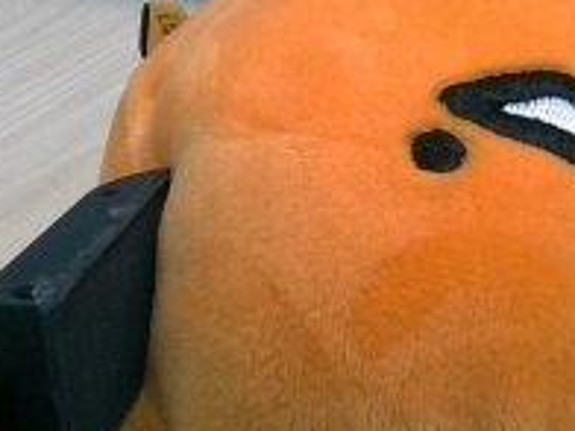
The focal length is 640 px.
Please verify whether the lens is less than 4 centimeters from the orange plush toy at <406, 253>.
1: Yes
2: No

2

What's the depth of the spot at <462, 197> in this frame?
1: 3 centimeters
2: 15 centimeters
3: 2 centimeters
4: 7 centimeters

4

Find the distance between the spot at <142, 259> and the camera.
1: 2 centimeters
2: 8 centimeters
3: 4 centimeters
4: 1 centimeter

2

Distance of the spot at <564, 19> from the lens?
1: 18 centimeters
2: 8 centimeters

2

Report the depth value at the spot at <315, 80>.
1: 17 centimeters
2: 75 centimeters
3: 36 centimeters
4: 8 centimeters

4

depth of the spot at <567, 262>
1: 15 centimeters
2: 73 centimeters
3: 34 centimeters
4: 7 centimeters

4

